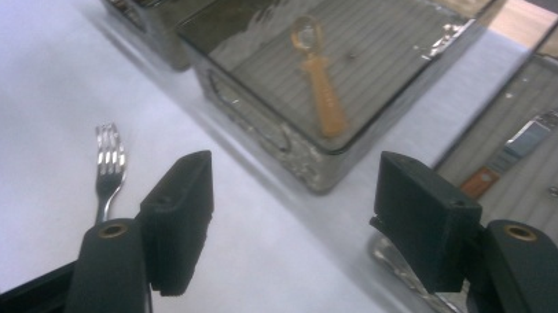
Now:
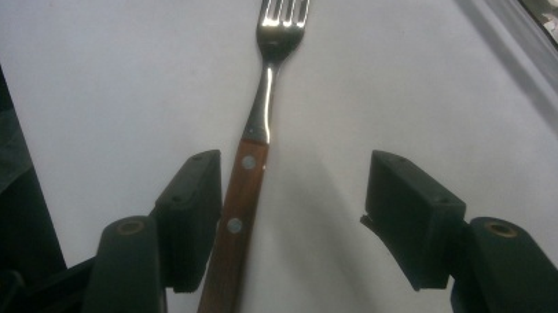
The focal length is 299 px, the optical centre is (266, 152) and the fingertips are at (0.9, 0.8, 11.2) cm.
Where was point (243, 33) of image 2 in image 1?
[88, 186]
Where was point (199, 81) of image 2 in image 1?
[63, 223]
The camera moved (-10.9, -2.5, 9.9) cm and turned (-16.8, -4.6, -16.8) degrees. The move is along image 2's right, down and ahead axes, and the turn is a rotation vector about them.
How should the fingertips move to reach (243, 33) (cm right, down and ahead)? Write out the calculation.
In image 1: (88, 186)
Lens distortion: small
Corrected for the turn = (88, 186) rotated by (16.8, 4.6, 16.8) degrees = (124, 50)
Parallax in x = 124 − 243 = -119 px
Pixels from centre = 124 − 266 = -142 px
Depth = (focal length × move right − pixels from centre × move ahead) / parallax = (299 × (-10.9) − (-142) × 9.9) / (-119) = (-3259.1 − (-1405.8)) / (-119) = -1853.3 / (-119) = 15.6 cm
Right of the camera = (x − centre x) × depth / focal length = (243 − 266) × 15.6 / 299 = -1.2 cm
Down from the camera = (y − centre y) × depth / focal length = (33 − 152) × 15.6 / 299 = -6.2 cm
Offset = (right, down, depth) − fingertips = (-1.2, -6.2, 15.6) − (0.9, 0.8, 11.2) = (-2.1, -7.0, 4.4) cm
Between the fingers? no
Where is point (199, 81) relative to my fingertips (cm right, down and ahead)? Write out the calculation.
In image 1: (63, 223)
Lens distortion: small
Corrected for the turn = (63, 223) rotated by (16.8, 4.6, 16.8) degrees = (97, 79)
Parallax in x = 97 − 199 = -102 px
Pixels from centre = 97 − 266 = -169 px
Depth = (focal length × move right − pixels from centre × move ahead) / parallax = (299 × (-10.9) − (-169) × 9.9) / (-102) = (-3259.1 − (-1673.1)) / (-102) = -1586 / (-102) = 15.5 cm
Right of the camera = (x − centre x) × depth / focal length = (199 − 266) × 15.5 / 299 = -3.5 cm
Down from the camera = (y − centre y) × depth / focal length = (81 − 152) × 15.5 / 299 = -3.7 cm
Offset = (right, down, depth) − fingertips = (-3.5, -3.7, 15.5) − (0.9, 0.8, 11.2) = (-4.4, -4.5, 4.3) cm
Between the fingers? no
